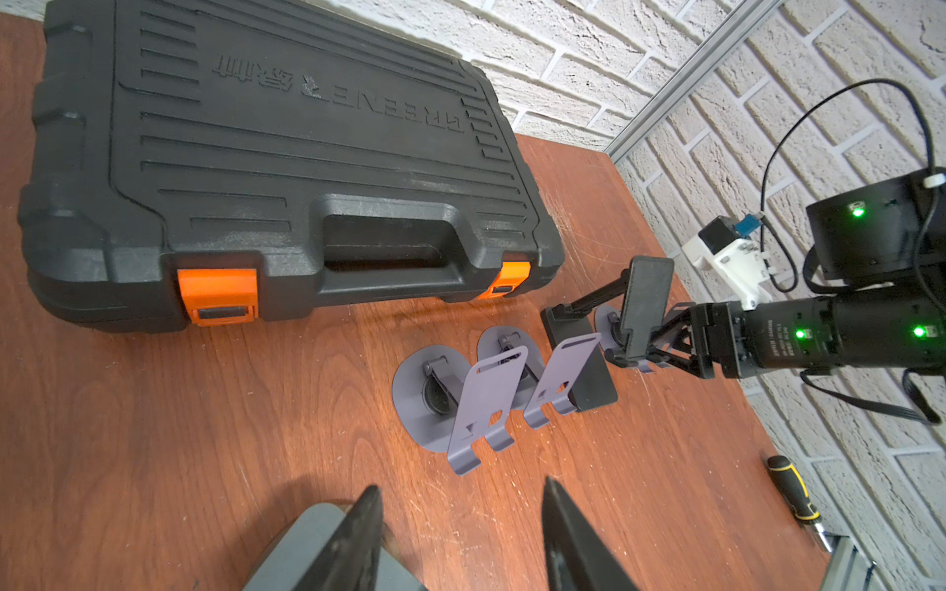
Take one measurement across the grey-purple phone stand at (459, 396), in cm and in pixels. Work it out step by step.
True span: about 10.2 cm
Opposite edges: (458, 474), (460, 353)
Apparent span = sqrt((460 - 458)^2 + (474 - 353)^2) = 121 px
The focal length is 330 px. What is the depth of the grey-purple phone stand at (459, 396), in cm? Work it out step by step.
Depth = focal length * true span / apparent span = 330 * 10.2 / 121 = 27.8 cm
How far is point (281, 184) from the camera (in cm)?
21.5
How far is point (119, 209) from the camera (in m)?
0.17
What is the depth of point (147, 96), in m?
0.20
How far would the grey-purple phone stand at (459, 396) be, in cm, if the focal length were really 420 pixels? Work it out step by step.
Depth = focal length * true span / apparent span = 420 * 10.2 / 121 = 35.4 cm
